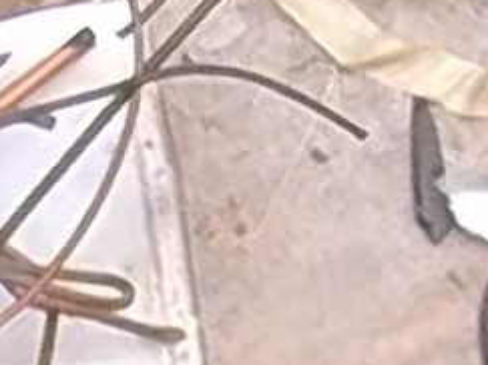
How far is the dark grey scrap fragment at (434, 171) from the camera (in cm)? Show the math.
Edge pixels: (415, 98), (438, 243)
Real span ≈ 13.0 cm
Apparent span = √((438 - 415)² + (243 - 98)²) = 147 px
Focal length ≈ 1450 px
Distance = focal length × real span / apparent span = 1450 × 13.0 / 147 = 128.2 cm
